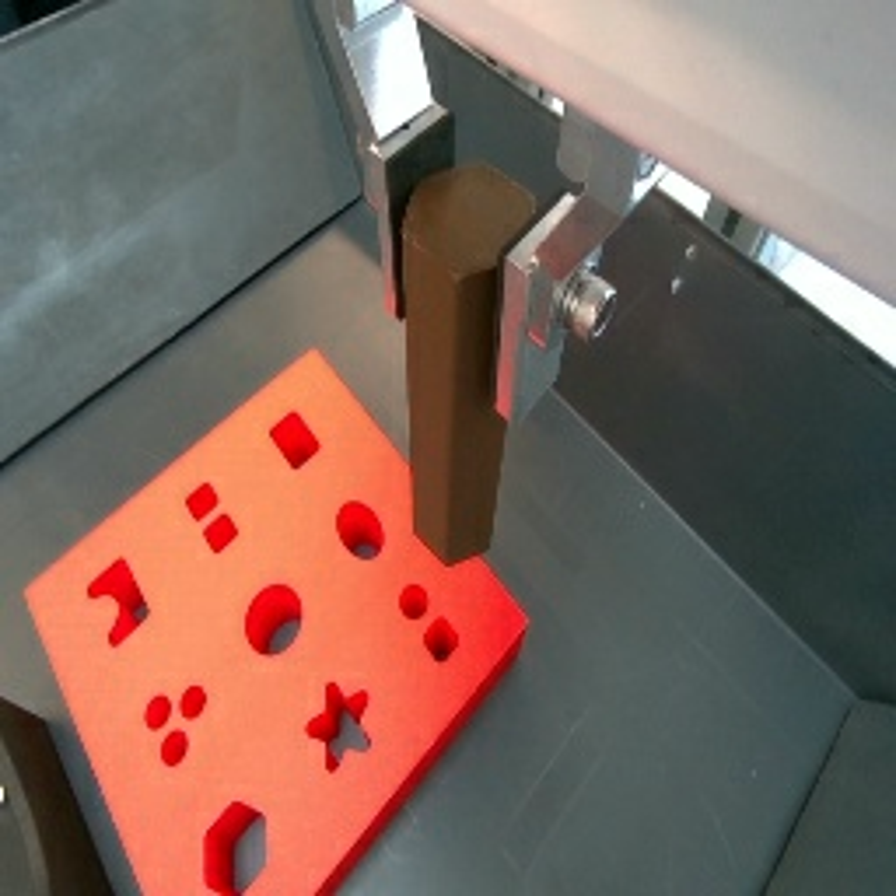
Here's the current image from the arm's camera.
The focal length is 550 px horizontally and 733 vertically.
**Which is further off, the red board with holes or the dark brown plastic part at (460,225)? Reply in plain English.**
That would be the red board with holes.

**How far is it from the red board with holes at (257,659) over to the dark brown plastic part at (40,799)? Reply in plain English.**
~0.127 m

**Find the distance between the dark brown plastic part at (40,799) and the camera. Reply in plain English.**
It's 0.301 m away.

